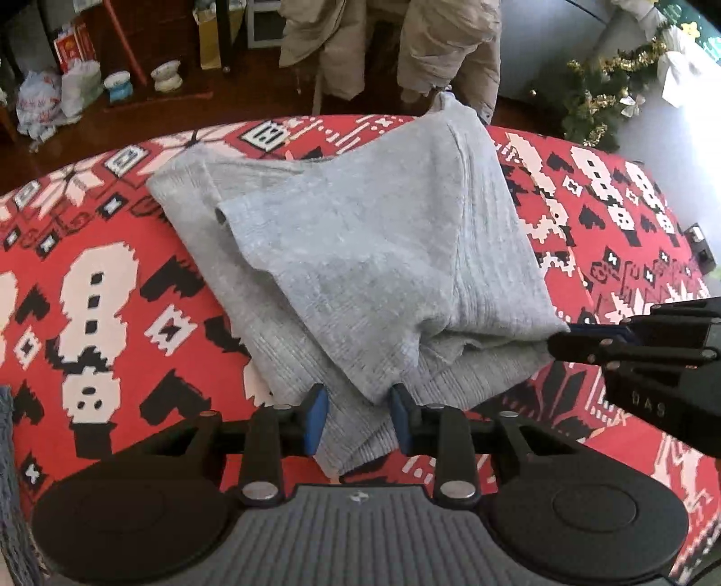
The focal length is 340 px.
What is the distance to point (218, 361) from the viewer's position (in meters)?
0.174

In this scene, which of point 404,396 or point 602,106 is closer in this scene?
point 404,396

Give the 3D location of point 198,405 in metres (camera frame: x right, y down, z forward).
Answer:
(-0.088, 0.050, 0.163)

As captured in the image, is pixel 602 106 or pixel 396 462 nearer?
pixel 396 462

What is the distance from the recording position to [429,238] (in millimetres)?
195

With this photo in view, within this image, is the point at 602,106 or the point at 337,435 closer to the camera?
the point at 337,435

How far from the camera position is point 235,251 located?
0.579 feet

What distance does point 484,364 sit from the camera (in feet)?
0.614

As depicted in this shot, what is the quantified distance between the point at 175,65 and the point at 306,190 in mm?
1342

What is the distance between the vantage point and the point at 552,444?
2.82 inches

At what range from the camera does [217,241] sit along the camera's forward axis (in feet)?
0.587

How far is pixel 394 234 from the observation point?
196 mm

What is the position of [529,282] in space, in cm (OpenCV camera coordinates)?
(11.4, -2.1, 20.3)

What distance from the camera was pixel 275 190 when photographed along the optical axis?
0.628 feet

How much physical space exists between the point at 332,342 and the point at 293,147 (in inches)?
6.72

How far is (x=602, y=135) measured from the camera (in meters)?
0.934

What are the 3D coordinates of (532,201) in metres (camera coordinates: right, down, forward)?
(0.154, -0.101, 0.259)

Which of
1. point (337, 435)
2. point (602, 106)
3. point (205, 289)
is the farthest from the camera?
point (602, 106)

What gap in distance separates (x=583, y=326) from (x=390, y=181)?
15.9 centimetres

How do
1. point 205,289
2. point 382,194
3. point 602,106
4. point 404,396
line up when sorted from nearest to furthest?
point 404,396 → point 205,289 → point 382,194 → point 602,106

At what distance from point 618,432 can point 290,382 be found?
0.247 m

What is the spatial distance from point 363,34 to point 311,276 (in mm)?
815

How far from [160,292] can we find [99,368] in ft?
0.209
